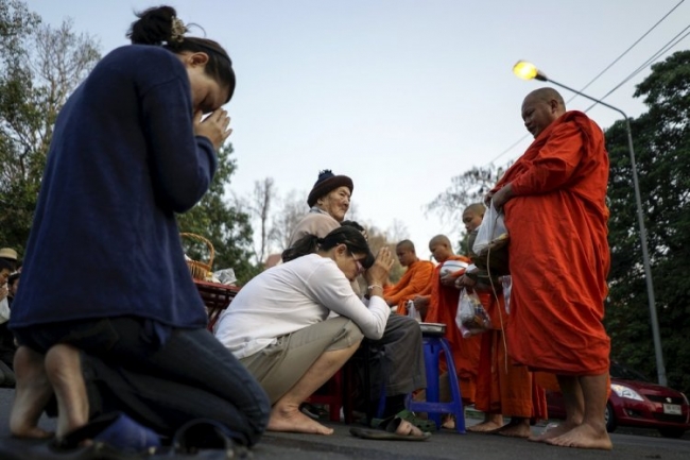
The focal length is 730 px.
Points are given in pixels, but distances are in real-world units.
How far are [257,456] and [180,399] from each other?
290mm

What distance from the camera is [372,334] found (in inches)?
152

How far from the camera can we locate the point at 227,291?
17.4 ft

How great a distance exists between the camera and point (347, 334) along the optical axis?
12.2 feet

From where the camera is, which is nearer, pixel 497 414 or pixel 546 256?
pixel 546 256

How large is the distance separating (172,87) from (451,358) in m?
2.95

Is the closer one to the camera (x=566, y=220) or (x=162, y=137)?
(x=162, y=137)

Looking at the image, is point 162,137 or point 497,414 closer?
point 162,137

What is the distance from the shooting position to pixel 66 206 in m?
2.06

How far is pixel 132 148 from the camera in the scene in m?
2.14

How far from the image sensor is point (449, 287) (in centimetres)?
546

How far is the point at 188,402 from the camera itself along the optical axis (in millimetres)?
2217

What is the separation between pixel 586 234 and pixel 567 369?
764mm

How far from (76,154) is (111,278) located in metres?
0.38

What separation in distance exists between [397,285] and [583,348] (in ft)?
14.8

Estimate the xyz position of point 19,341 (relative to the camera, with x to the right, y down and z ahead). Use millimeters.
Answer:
(-1000, 342, 2236)

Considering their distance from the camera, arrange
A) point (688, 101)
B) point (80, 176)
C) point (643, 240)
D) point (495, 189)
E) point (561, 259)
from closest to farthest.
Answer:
point (80, 176) < point (561, 259) < point (495, 189) < point (643, 240) < point (688, 101)

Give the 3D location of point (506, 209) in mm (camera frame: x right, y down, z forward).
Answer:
(945, -118, 4250)

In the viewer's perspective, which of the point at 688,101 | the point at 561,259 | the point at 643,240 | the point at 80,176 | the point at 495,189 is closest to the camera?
the point at 80,176

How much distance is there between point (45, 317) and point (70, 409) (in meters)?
0.27

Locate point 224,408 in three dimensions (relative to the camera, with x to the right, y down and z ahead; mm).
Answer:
(-374, 554, 2260)

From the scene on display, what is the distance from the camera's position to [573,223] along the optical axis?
157 inches

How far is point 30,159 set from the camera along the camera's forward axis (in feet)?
63.3
